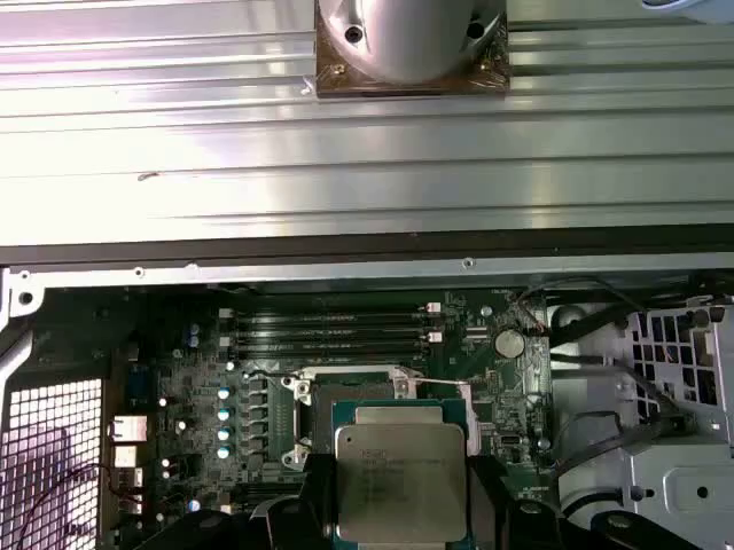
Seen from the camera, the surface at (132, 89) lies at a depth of 385 millimetres.
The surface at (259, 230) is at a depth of 366 millimetres.
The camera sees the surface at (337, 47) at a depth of 366 millimetres.
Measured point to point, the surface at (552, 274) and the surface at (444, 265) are 46 millimetres apart.
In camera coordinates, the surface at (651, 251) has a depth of 180 millimetres.
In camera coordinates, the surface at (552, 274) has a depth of 189 millimetres.
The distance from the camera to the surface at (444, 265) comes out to 186 millimetres.
